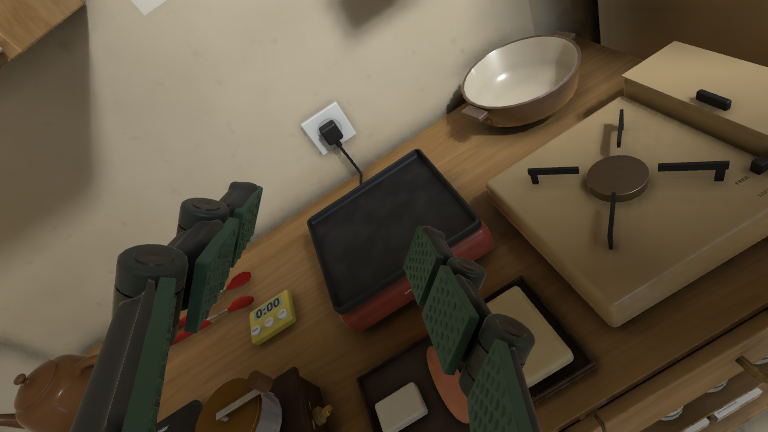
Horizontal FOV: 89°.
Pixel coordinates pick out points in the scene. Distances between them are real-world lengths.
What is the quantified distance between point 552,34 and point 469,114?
234 millimetres

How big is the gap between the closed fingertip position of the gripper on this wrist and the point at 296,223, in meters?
0.704

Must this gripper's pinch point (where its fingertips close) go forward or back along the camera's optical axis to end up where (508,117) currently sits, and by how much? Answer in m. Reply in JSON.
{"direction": "forward", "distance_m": 0.516}

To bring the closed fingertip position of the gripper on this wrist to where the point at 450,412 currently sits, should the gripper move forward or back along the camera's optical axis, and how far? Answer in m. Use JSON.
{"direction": "forward", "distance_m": 0.304}

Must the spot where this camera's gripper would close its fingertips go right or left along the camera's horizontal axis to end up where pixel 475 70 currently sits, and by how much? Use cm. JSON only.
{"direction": "right", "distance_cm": 20.3}

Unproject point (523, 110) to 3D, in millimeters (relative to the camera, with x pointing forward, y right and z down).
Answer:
(663, 235, -178)

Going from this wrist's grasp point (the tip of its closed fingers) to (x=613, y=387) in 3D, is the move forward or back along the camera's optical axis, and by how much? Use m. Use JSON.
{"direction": "forward", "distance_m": 0.251}

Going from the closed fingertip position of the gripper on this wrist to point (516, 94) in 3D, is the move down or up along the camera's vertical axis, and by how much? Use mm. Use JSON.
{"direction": "up", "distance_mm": 255}

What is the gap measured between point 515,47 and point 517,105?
0.201 meters

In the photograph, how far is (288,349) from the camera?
2.123 feet

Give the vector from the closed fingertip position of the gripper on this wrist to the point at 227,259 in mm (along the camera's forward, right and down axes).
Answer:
(-35, -33, 1)

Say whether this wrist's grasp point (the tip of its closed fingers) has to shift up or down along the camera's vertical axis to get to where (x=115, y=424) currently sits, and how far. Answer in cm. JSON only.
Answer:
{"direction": "down", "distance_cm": 1.9}

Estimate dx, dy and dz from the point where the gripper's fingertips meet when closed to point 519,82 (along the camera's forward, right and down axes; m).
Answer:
(0.631, 0.295, -0.284)

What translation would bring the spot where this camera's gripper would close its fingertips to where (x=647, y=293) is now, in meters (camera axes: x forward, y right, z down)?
(0.247, 0.298, 0.068)

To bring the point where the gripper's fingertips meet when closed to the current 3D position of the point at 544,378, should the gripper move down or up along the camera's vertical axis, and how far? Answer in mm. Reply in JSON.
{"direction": "down", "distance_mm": 173}

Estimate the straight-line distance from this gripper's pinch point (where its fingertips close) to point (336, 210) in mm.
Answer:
543

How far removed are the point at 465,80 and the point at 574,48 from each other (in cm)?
19.4

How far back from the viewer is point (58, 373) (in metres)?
0.697

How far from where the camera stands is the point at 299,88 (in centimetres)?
73.2

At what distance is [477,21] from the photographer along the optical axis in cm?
77.1
